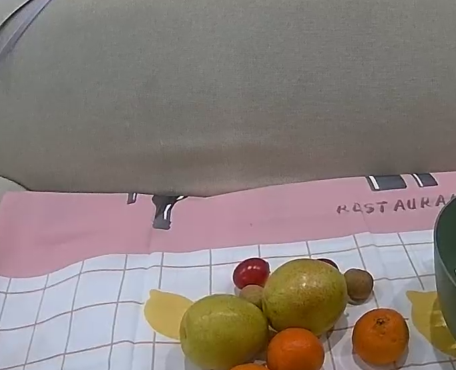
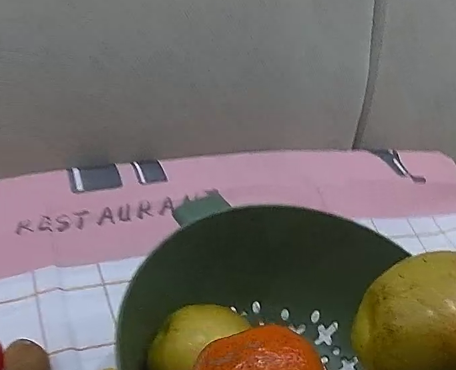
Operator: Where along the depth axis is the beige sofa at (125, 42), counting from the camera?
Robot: About 42.0 centimeters.
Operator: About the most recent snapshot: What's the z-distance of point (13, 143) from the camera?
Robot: About 41.0 centimeters.
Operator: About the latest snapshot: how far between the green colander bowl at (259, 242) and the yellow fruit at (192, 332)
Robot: About 8.1 centimeters.
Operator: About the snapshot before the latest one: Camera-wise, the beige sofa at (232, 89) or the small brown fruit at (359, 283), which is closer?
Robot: The small brown fruit.
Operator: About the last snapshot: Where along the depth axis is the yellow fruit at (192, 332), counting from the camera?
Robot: About 24.2 centimeters.
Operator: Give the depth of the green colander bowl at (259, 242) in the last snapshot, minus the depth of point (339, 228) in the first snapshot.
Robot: -20.8 centimeters.
